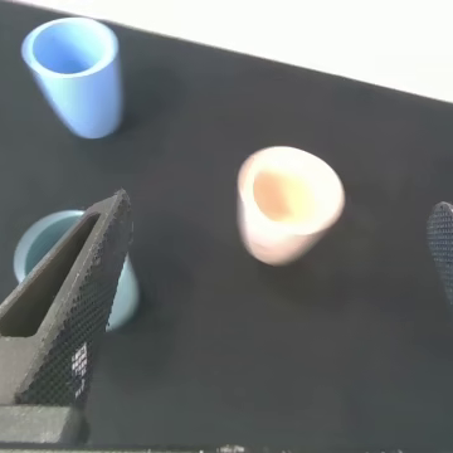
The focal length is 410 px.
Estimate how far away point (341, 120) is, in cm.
50.9
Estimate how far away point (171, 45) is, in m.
0.529
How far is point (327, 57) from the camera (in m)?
0.541
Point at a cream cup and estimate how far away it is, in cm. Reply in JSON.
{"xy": [290, 200], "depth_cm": 38.6}
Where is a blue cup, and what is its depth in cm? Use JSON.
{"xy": [73, 76], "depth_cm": 35.5}
